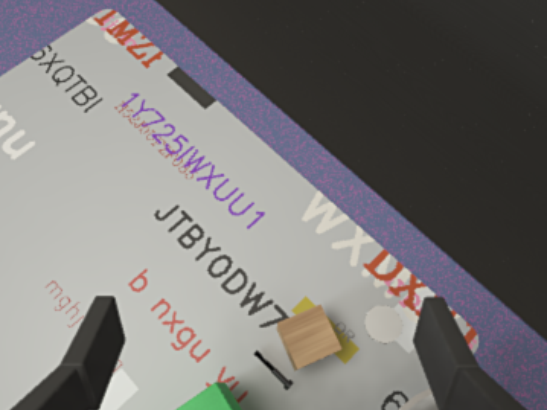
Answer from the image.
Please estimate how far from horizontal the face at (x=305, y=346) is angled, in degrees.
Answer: 0°
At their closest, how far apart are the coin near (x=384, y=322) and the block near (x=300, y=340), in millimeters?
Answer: 24 millimetres
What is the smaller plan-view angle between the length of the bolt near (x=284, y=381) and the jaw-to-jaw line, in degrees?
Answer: 43°
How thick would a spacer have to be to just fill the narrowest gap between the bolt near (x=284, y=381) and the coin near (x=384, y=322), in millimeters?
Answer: 55 millimetres
